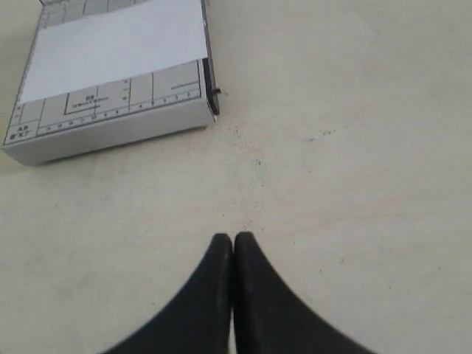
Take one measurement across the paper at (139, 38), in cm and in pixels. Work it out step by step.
Real size ~ 17.4 cm
Edges: (30, 66), (203, 23)
Size in pixels = sqrt((203 - 30)**2 + (66 - 23)**2) = 178 px
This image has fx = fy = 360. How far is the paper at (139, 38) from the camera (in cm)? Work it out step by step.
Depth = focal length * real size / size in pixels = 360 * 17.4 / 178 = 35.2 cm
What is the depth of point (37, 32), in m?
0.387
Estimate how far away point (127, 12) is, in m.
0.371
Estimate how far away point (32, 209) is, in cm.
31.0
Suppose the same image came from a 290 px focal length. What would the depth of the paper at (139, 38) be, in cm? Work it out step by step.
Depth = focal length * real size / size in pixels = 290 * 17.4 / 178 = 28.3 cm
